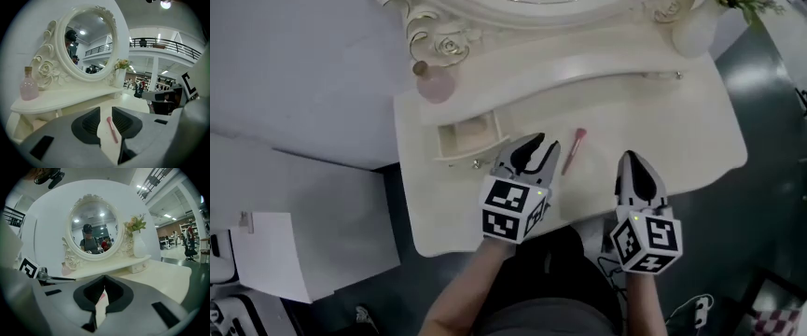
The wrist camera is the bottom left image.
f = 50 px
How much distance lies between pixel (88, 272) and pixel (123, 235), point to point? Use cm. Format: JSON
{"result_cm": 39.7}
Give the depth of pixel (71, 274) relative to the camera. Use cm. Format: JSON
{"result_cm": 32.0}
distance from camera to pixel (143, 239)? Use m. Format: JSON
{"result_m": 0.454}
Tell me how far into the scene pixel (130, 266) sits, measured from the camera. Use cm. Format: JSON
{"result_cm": 31.8}
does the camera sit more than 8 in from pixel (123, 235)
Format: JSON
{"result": true}
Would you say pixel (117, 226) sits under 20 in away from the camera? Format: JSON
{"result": true}
